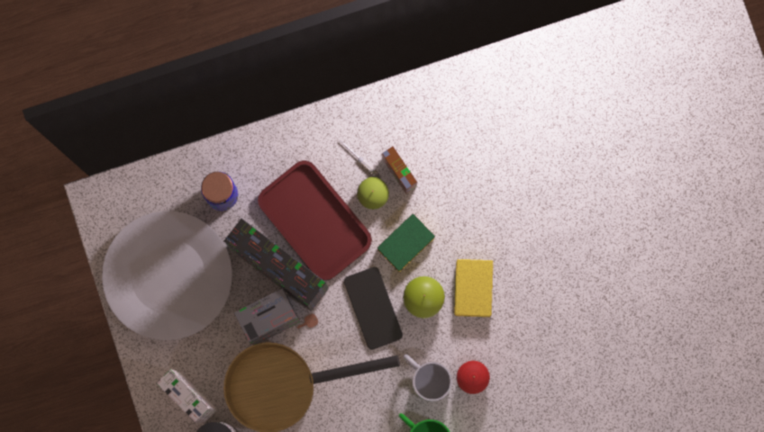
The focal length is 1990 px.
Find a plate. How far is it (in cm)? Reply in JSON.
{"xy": [167, 275], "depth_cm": 386.6}
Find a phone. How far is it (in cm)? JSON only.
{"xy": [373, 308], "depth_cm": 385.6}
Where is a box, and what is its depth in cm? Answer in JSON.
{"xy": [276, 265], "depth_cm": 369.7}
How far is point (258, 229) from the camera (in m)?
3.88
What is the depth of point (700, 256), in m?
3.88
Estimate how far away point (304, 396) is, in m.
3.84
